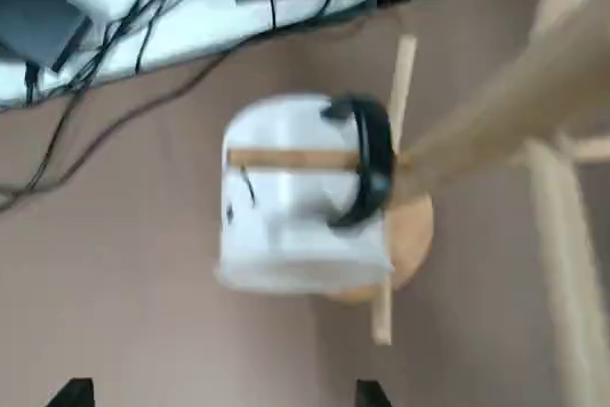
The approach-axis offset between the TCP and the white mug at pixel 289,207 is 4 centimetres.
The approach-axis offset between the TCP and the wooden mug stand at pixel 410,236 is 25 centimetres.
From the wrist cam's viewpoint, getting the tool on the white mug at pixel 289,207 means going up.
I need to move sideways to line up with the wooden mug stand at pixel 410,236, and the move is 15 centimetres to the right.
